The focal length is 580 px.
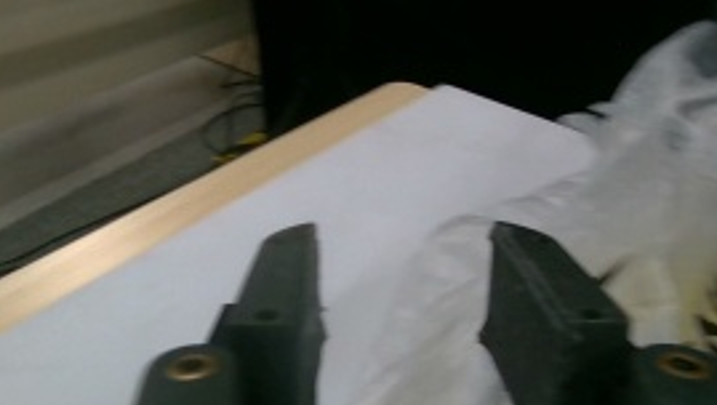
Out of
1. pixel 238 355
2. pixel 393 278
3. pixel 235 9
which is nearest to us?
pixel 238 355

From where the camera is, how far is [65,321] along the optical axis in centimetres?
36.4

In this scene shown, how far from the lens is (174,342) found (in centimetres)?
35.2

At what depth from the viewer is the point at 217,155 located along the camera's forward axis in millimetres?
1864

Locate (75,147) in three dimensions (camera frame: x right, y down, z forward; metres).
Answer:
(-0.855, -0.164, 1.742)

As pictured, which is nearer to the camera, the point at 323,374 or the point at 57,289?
the point at 323,374

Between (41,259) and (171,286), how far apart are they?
12.0cm

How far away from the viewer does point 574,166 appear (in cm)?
52.6

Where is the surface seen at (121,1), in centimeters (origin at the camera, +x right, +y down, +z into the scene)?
(-61.2, -51.8, 150.6)

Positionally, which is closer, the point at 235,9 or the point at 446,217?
the point at 446,217

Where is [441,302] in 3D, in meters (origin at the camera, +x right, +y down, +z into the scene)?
(0.052, 0.064, 0.368)

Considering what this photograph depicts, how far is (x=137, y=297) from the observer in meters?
0.382

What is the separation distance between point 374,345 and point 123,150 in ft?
5.543

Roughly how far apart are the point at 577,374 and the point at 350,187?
41.9 centimetres

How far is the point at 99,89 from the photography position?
1551 millimetres

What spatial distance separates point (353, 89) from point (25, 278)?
104.4cm

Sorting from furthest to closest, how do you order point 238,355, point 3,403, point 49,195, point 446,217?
1. point 49,195
2. point 446,217
3. point 3,403
4. point 238,355

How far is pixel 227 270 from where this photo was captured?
40.4 cm

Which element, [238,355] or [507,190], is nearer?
[238,355]

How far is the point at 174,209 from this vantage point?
483 mm

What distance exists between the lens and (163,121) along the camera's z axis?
6.455 feet

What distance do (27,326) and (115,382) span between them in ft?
0.264

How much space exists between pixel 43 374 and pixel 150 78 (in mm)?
1778
